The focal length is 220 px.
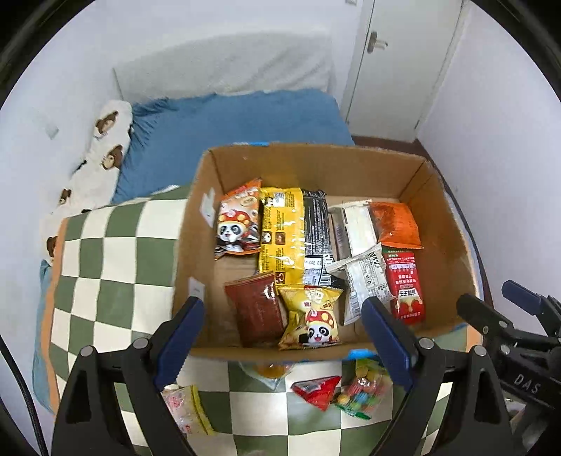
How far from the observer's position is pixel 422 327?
0.249m

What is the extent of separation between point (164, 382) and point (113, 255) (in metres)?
0.347

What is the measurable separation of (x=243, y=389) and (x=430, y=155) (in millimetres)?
2396

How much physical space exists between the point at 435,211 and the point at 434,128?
82.18 inches

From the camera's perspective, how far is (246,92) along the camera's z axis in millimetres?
1203

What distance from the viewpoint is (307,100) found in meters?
1.145

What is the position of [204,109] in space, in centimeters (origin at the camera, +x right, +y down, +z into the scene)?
(-46.8, -81.4, 108.6)

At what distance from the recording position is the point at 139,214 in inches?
12.82

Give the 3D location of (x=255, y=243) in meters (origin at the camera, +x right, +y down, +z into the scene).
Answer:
(-0.033, 0.003, 0.292)

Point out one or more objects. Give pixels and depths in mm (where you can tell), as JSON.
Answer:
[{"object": "red sachet", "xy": [407, 286], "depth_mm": 276}, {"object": "bear-print pillow", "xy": [102, 154]}, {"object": "panda bag", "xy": [238, 225], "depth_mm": 300}, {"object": "open cardboard box", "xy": [309, 158], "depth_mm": 290}, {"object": "orange bag", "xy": [394, 225], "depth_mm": 283}, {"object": "long yellow-and-black pack", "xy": [293, 233], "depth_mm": 295}]

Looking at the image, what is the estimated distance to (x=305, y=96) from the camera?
1.171 meters

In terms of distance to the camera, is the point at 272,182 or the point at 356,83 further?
the point at 356,83

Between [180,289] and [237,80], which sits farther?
[237,80]

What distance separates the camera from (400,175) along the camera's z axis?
1.002 feet

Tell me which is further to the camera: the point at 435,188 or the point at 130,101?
the point at 130,101

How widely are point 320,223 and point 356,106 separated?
1.767 meters

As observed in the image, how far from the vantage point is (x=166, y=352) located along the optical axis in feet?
0.225

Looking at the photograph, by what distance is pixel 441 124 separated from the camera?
1.380 meters
